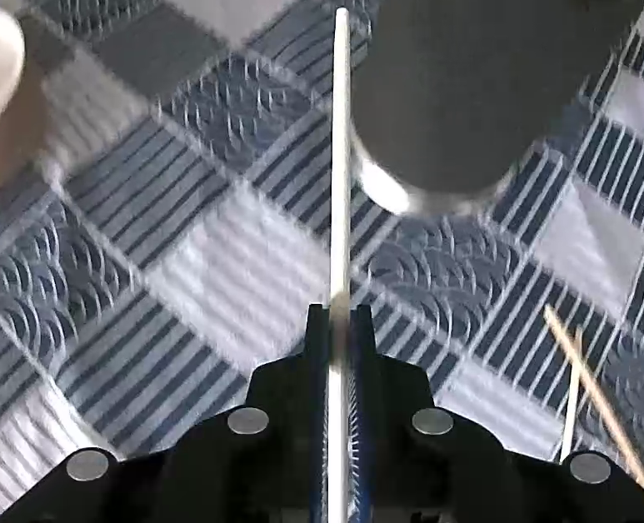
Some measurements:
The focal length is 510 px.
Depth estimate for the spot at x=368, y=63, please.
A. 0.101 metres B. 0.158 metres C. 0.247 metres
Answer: C.
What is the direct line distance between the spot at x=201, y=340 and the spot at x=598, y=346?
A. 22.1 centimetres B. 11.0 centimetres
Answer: A.
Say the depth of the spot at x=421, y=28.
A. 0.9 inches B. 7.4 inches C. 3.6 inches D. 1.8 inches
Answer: B.
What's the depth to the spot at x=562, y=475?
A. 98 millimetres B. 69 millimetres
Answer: B.
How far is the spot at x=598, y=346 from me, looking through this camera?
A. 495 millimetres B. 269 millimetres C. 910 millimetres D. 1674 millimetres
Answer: B.
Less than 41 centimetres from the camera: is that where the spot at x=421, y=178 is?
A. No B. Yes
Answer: B.
